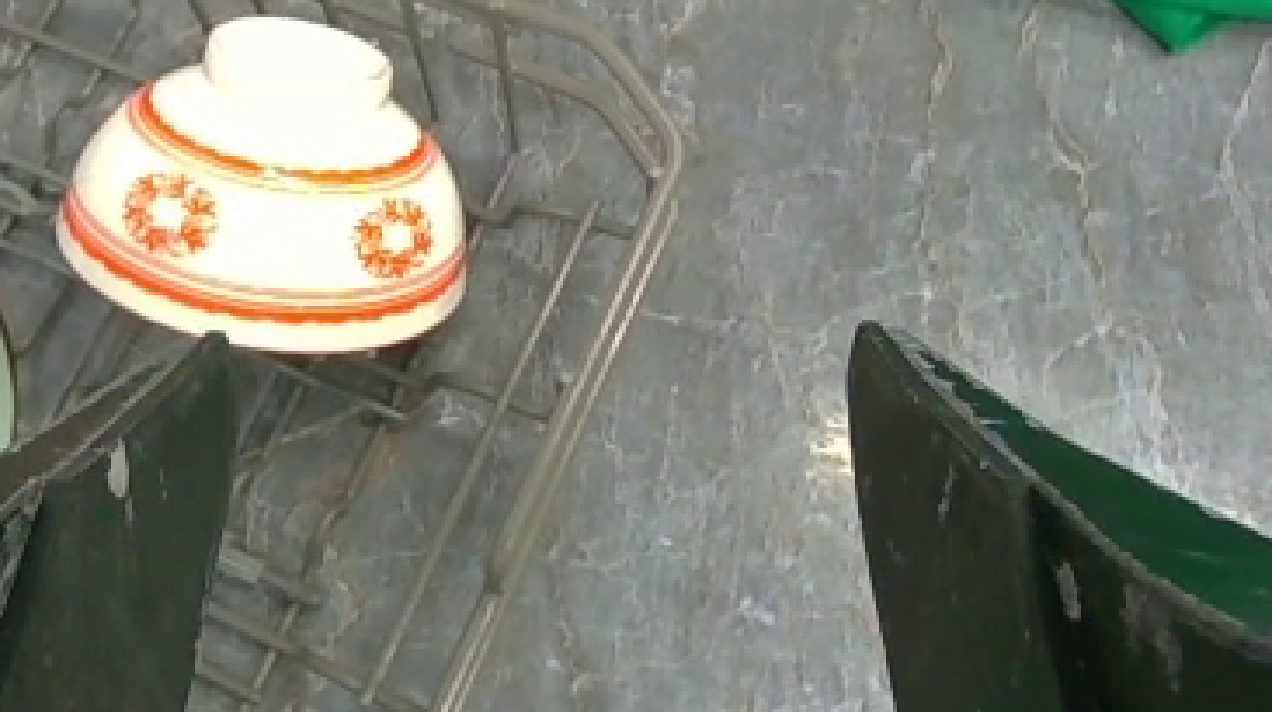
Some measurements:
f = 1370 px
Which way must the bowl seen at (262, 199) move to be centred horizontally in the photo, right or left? right
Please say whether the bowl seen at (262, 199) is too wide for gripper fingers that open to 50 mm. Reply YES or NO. YES
